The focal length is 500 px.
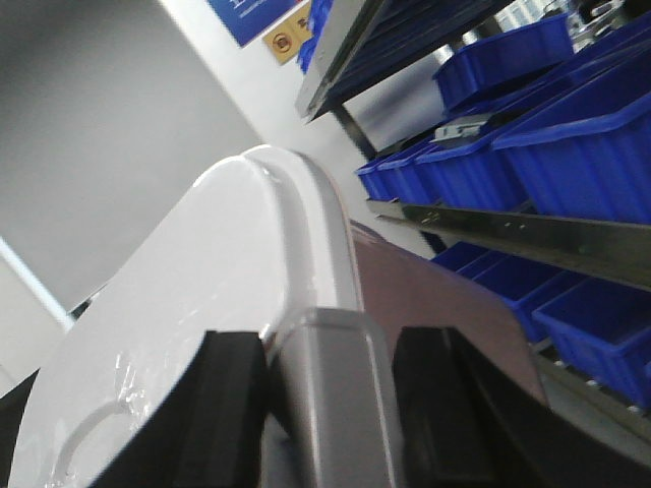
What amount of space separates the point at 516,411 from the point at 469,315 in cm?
12.2

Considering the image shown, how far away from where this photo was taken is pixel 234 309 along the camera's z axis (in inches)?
5.97

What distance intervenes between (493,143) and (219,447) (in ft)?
3.321

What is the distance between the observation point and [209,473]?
7.1 centimetres

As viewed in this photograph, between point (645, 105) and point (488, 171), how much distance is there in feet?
1.602

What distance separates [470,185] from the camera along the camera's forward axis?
1199mm

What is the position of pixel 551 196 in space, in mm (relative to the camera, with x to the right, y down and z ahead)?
(405, -58, 906)

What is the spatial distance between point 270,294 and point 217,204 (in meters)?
0.067

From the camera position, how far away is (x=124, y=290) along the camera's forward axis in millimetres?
234

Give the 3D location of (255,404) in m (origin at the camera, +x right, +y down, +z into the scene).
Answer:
(-0.013, 0.032, 0.091)

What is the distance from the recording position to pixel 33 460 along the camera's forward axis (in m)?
0.218

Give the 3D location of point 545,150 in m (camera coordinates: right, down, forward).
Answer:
(0.369, -0.131, 0.849)

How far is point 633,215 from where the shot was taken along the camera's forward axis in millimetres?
711

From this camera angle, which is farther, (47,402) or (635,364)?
(635,364)

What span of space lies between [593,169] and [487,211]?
15.47 inches

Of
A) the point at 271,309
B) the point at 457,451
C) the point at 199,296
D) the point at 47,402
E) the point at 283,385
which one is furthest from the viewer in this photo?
the point at 47,402

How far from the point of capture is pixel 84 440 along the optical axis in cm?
19.4

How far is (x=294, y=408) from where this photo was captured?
0.096 meters

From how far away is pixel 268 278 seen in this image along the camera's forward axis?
0.473ft

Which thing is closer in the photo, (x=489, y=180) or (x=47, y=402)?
(x=47, y=402)

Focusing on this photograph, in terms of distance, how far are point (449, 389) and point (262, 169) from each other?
111 mm

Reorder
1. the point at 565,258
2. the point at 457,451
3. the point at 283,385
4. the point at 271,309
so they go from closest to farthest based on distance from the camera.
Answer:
1. the point at 457,451
2. the point at 283,385
3. the point at 271,309
4. the point at 565,258

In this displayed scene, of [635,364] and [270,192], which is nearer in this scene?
[270,192]
